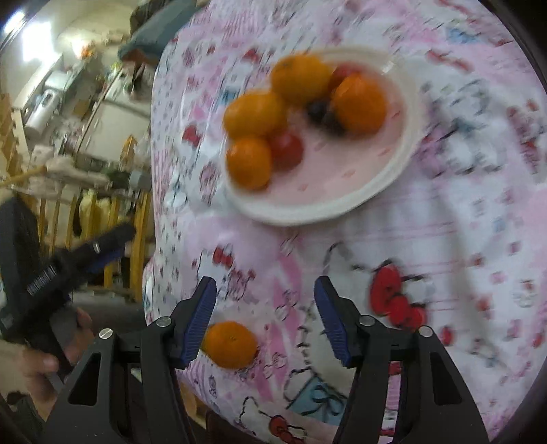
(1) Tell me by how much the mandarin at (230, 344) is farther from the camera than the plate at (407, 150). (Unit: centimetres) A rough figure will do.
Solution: 5cm
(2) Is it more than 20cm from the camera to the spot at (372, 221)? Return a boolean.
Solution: false
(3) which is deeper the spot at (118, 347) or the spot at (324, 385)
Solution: the spot at (324, 385)
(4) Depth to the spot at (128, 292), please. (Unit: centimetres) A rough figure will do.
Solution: 127cm
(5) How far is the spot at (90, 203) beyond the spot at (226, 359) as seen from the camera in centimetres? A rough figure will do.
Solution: 114cm
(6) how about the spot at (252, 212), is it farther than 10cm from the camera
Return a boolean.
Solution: true
